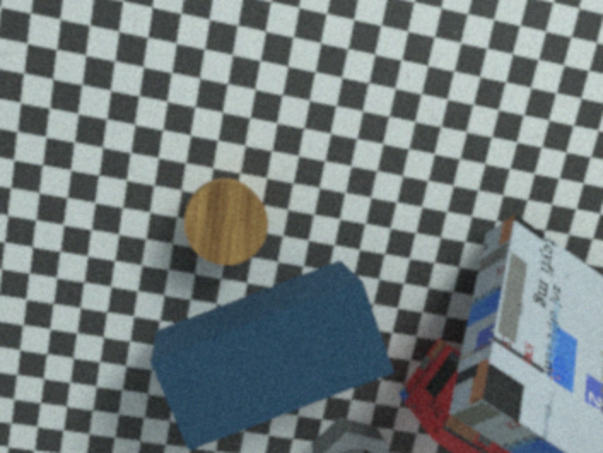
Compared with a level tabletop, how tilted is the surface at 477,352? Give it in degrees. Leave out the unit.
90
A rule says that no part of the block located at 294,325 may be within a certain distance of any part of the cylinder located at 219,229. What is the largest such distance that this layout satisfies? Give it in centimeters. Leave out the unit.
2.3
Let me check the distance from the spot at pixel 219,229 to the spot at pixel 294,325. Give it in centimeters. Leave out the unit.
6.0
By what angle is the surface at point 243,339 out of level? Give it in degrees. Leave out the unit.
1
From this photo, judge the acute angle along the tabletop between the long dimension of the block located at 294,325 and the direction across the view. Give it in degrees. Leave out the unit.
20
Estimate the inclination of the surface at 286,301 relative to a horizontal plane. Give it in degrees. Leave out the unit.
89
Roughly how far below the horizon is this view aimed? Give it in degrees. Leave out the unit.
79
